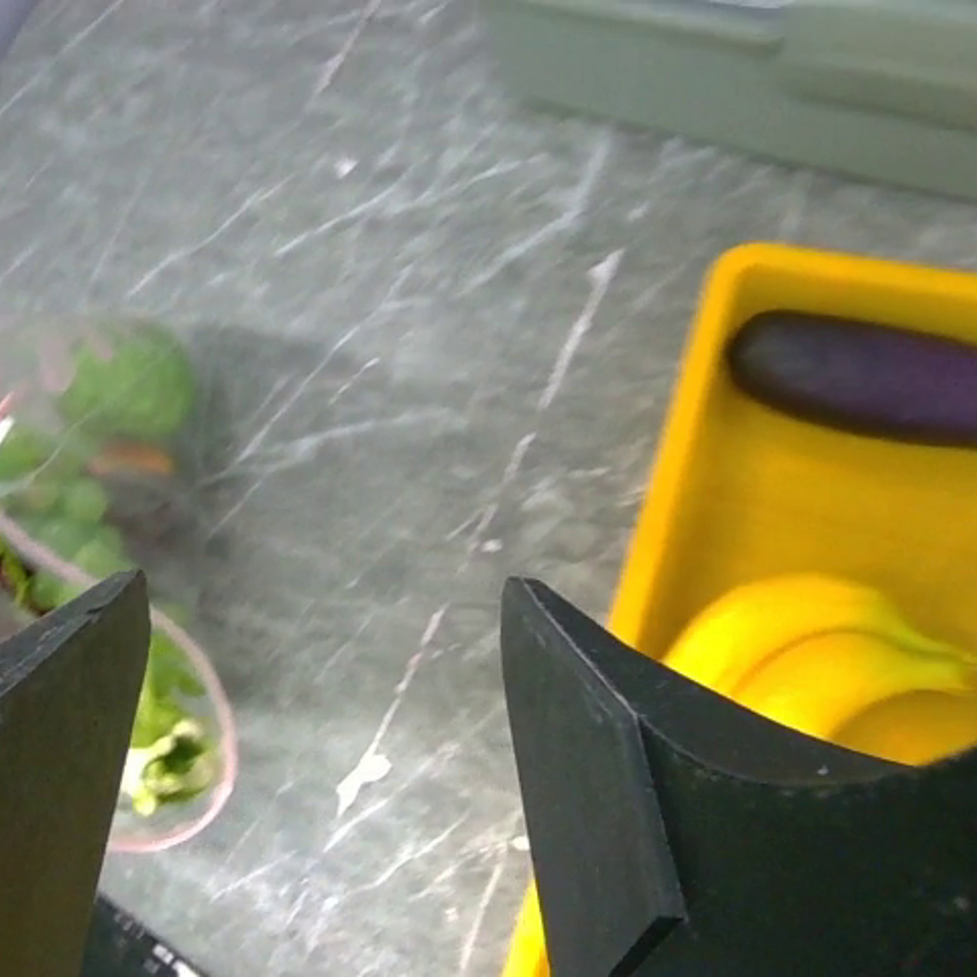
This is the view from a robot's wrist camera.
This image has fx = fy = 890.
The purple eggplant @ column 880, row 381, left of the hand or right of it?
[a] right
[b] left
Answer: [a] right
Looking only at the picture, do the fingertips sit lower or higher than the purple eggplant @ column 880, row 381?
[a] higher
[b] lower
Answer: [b] lower
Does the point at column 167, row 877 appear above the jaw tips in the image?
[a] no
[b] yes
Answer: [a] no
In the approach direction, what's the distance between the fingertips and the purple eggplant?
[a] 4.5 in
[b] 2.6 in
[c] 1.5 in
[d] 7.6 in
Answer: [d] 7.6 in
